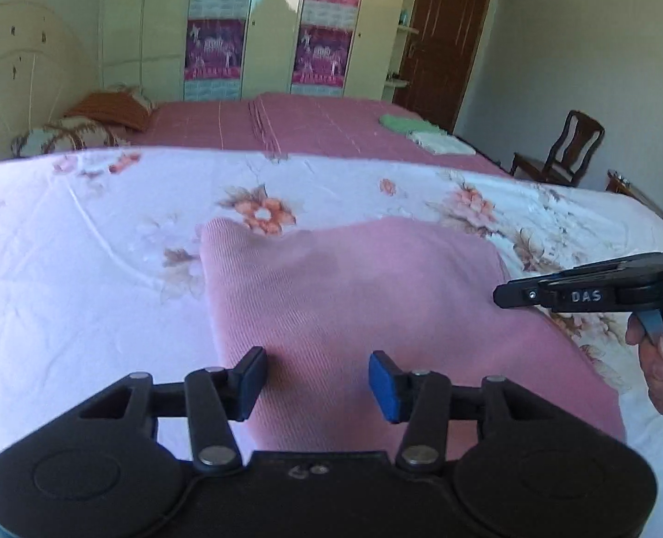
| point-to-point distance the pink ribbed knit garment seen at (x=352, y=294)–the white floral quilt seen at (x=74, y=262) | 0.217 m |
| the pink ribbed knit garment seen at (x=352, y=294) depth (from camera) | 0.209 m |
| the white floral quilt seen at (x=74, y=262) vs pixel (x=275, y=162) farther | Pixel (x=275, y=162) |
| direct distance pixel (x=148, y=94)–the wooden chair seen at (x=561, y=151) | 3.092 m |
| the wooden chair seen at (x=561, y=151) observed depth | 2.229 m |
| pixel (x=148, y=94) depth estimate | 1.836 m |
